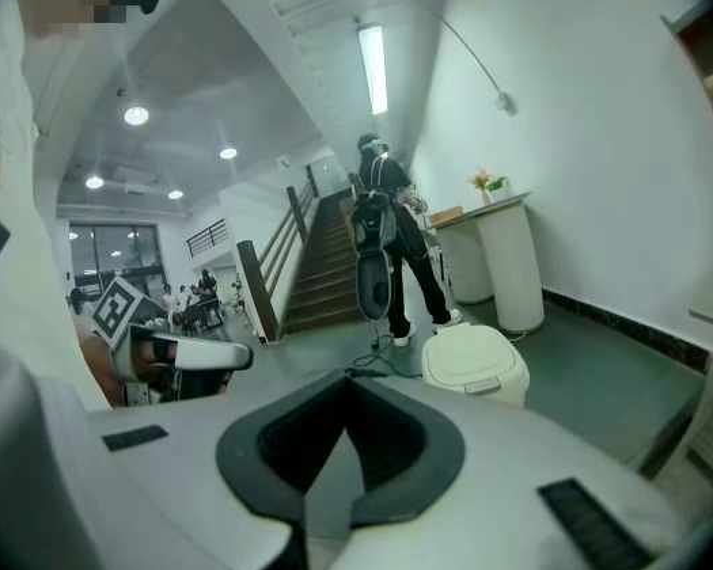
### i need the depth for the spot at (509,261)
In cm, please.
100.3

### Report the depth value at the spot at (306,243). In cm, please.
422.3

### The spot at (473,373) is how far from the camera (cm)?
38.3

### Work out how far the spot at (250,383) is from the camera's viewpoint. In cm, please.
155.6

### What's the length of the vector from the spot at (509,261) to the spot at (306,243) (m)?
3.834

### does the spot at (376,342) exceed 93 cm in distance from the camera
yes

